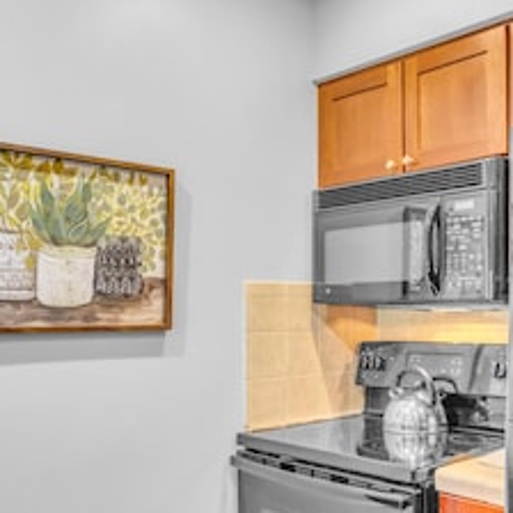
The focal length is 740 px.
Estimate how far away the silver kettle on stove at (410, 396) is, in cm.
230.1
